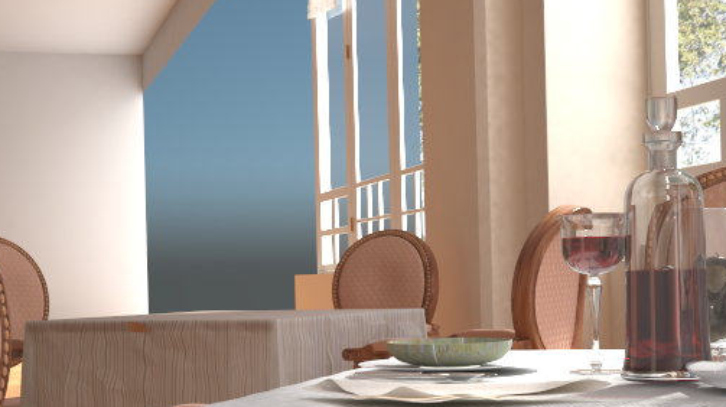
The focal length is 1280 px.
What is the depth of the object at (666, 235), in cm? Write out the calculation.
Edges: (667, 94), (666, 378)
Real size ≈ 22.3 cm
Size in the image = √((667 - 666)² + (378 - 94)²) = 284 px
Depth = focal length · real size / size in the image = 1280 · 22.3 / 284 = 100.5 cm
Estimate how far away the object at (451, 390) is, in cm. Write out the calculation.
Edges: (319, 386), (612, 386)
Real size ≈ 20.3 cm
Size in the image = 612 - 319 = 293 px
Depth = focal length · real size / size in the image = 1280 · 20.3 / 293 = 88.7 cm
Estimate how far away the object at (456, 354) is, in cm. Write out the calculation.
Edges: (387, 348), (509, 348)
Real size ≈ 11.4 cm
Size in the image = 509 - 387 = 122 px
Depth = focal length · real size / size in the image = 1280 · 11.4 / 122 = 119.6 cm
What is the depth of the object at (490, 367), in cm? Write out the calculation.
Edges: (352, 369), (537, 367)
Real size ≈ 17.3 cm
Size in the image = √((537 - 352)² + (369 - 367)²) = 185 px
Depth = focal length · real size / size in the image = 1280 · 17.3 / 185 = 119.7 cm
